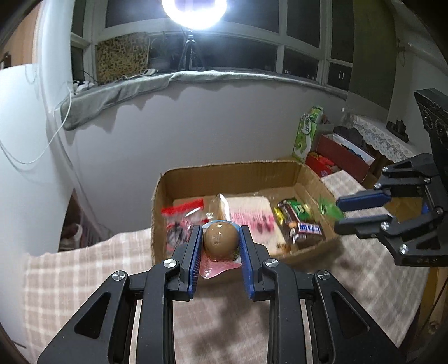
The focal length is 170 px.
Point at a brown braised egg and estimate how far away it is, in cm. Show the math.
Pixel: (221, 240)
Edges: (221, 221), (221, 260)
Span in pixels = 260 - 221 = 39 px
True span ≈ 2.7 cm
Distance = focal length × true span / span in pixels = 170 × 2.7 / 39 = 11.8 cm
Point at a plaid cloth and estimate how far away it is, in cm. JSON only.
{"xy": [220, 326], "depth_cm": 15.0}
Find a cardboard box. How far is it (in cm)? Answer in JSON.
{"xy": [330, 144], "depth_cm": 71.8}
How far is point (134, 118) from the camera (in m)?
0.49
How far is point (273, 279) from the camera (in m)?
0.07
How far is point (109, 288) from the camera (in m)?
0.05
